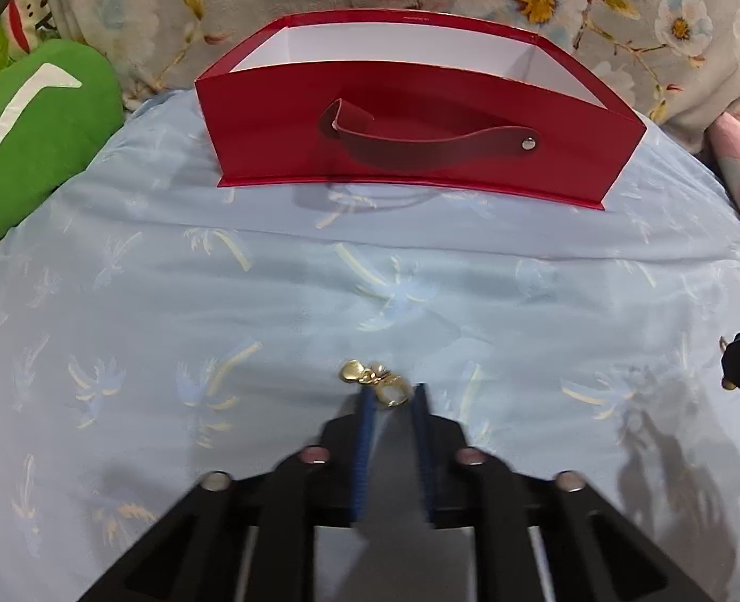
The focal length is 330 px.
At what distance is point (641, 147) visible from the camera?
0.320 m

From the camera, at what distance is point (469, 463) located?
7.2 centimetres

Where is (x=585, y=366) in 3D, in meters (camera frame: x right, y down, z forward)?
(0.107, 0.033, 0.136)

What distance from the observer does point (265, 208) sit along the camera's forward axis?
20.7cm

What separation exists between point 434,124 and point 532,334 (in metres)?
0.142

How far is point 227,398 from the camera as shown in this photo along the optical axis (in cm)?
12.6

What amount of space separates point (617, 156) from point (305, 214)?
0.239 m

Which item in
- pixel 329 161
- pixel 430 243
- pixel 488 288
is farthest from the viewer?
pixel 329 161

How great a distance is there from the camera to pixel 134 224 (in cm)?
18.8

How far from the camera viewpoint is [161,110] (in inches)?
10.88

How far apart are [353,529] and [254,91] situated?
0.233 meters

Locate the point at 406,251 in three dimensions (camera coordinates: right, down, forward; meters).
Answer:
(0.018, -0.025, 0.161)

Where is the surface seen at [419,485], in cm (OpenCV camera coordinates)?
(1.7, 6.8, 10.7)

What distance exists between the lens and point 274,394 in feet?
0.421

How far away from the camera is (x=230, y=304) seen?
0.153 m

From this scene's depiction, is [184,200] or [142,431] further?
[184,200]

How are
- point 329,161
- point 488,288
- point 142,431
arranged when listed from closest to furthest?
1. point 142,431
2. point 488,288
3. point 329,161

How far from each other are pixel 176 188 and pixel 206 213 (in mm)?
61

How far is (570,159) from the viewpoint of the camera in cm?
19.6

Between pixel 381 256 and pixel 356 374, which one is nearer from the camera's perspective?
pixel 356 374

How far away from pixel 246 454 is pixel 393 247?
4.58 inches

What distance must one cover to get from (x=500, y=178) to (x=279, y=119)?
16.3 cm

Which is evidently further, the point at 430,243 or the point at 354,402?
the point at 430,243
